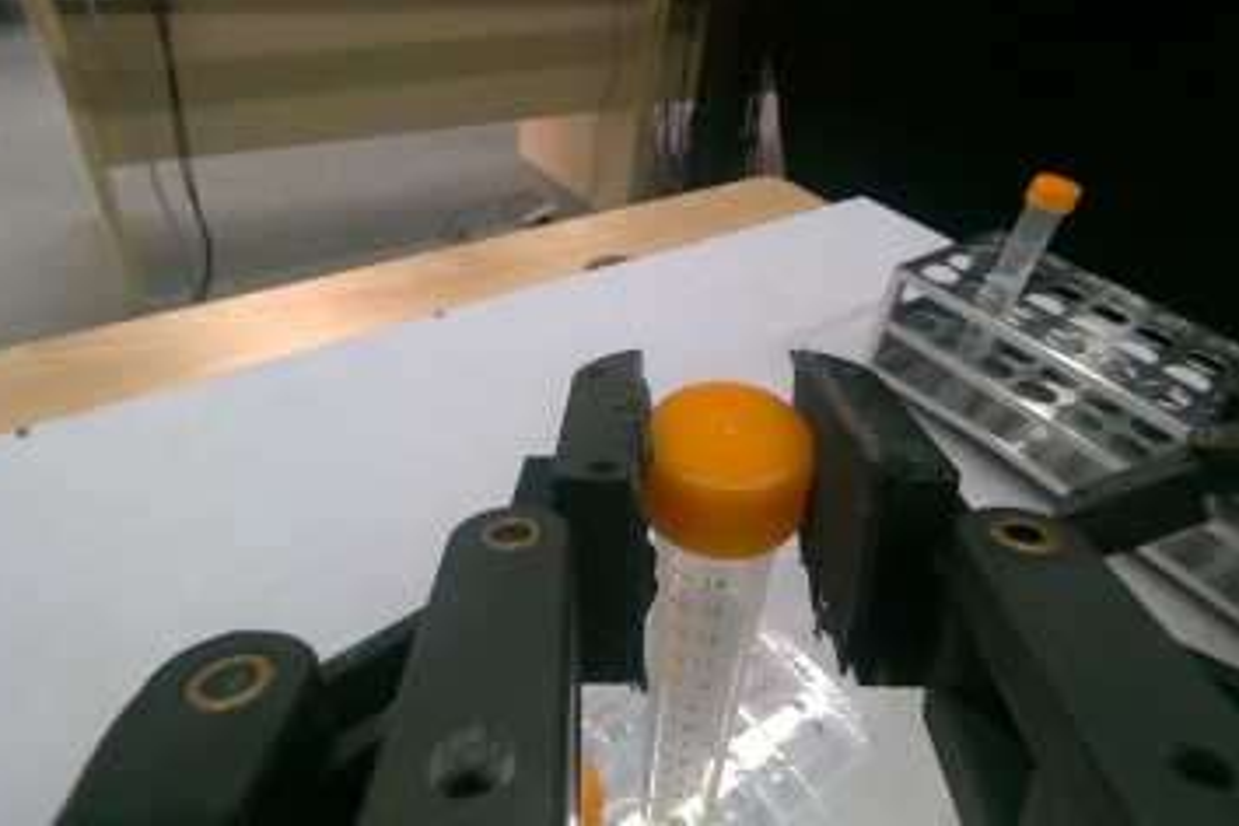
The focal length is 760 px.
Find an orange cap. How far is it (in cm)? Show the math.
Location: (729, 435)
Opposite edges: (720, 558), (738, 387)
Apparent size = √((738 − 720)² + (558 − 387)²) = 172 px
Physical size ≈ 2.2 cm
Distance from the camera = focal length × physical size / apparent size = 760 × 2.2 / 172 = 9.7 cm
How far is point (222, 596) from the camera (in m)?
0.278
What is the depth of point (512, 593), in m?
0.063
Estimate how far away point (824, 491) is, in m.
0.090
